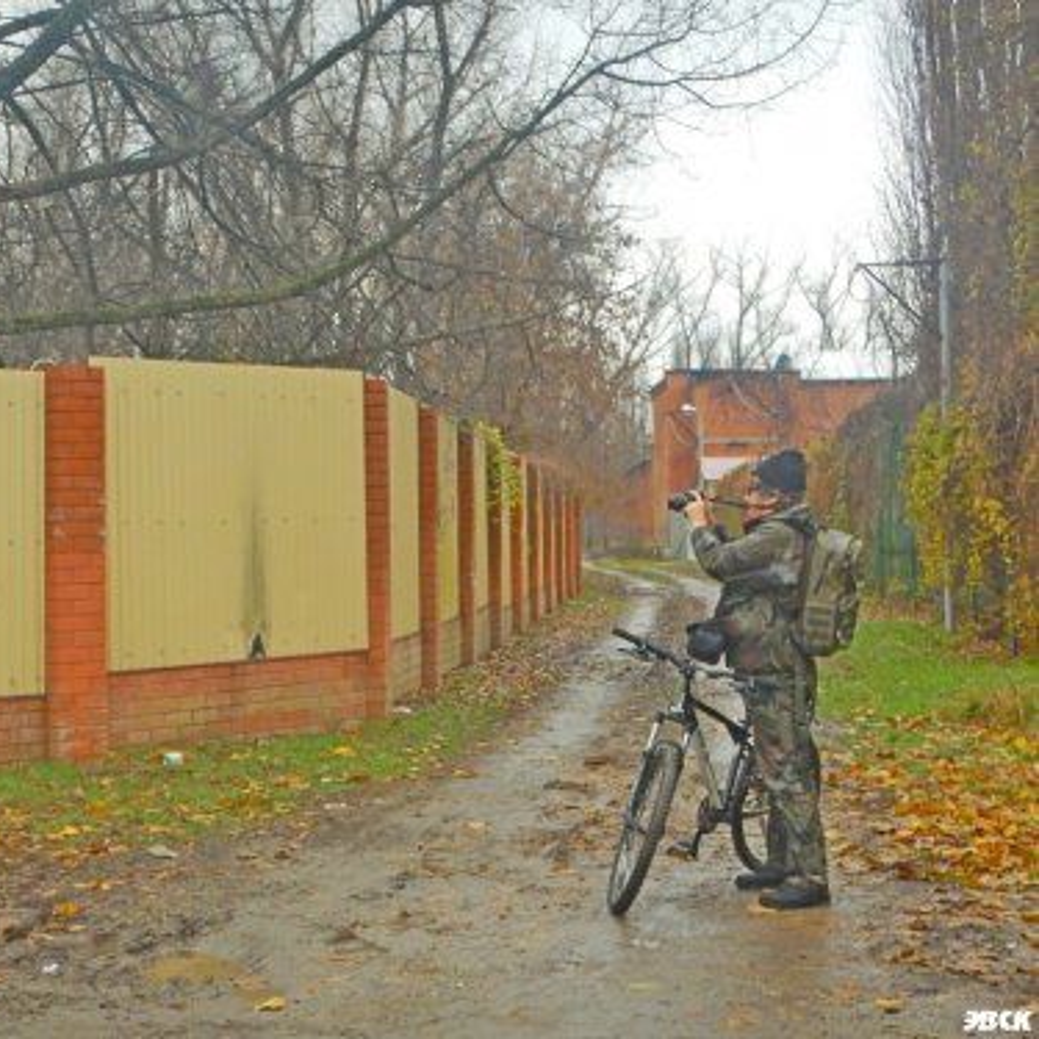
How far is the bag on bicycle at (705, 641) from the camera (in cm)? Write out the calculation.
Endpoints: (711, 618), (711, 665)
Real size ≈ 19.0 cm
Apparent size = 665 − 618 = 47 px
Focal length ≈ 1770 px
Distance from the camera = focal length × real size ÷ apparent size = 1770 × 19.0 ÷ 47 = 715.5 cm
